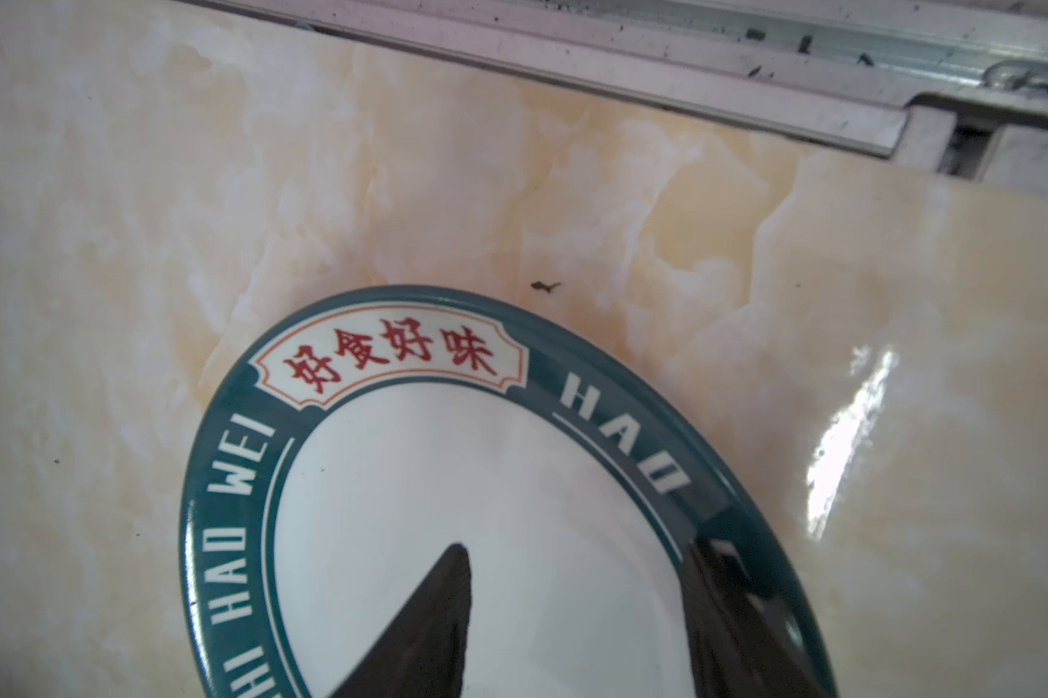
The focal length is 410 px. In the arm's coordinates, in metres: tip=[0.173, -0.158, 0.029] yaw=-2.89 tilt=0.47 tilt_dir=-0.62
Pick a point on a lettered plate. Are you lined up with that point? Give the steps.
Lettered plate: at (415, 422)
Going straight down, the gripper lands at: (595, 525)
Offset right in the image ≈ -0.061 m
Offset up in the image ≈ 0.021 m
Image right, in the arm's axes = (cos(yaw), sin(yaw)) = (cos(-2.89), sin(-2.89)) = (-0.969, -0.249)
Image up, in the arm's axes = (-sin(yaw), cos(yaw)) = (0.249, -0.969)
Move = offset right · image right + offset up · image up = -0.061 · (-0.969, -0.249) + 0.021 · (0.249, -0.969) = (0.064, -0.005) m
Goal = tip + move = (0.173, -0.158) + (0.064, -0.005) = (0.237, -0.163) m
Distance to move = √(0.064² + (-0.005)²) = 0.064 m
Lined up (within 0.02 m)? 0.064 ≥ 0.02, so no
